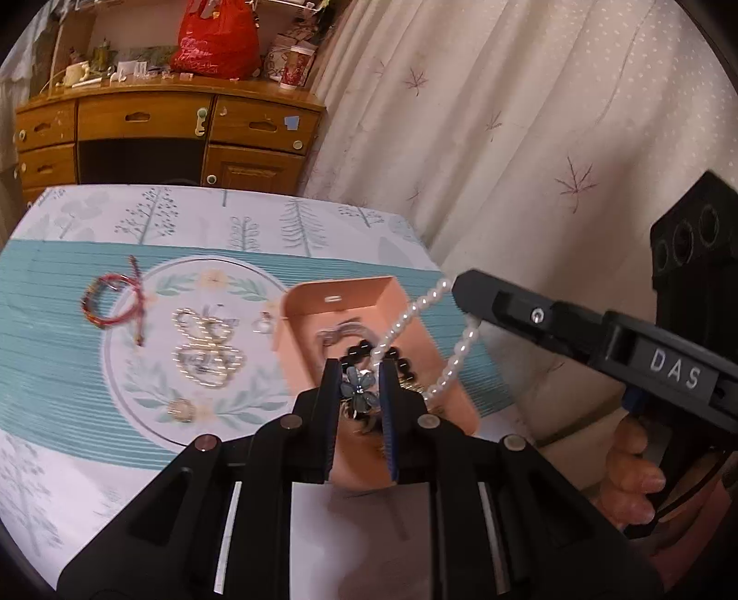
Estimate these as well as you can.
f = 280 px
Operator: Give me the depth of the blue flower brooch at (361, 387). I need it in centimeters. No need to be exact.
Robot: 12 centimeters
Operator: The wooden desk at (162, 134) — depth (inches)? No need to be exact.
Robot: 24 inches
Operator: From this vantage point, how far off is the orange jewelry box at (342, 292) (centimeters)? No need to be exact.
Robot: 27 centimeters
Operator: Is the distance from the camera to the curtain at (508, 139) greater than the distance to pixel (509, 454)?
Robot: yes
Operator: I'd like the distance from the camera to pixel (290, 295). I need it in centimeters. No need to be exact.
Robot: 23 centimeters
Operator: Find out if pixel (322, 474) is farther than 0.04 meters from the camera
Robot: yes
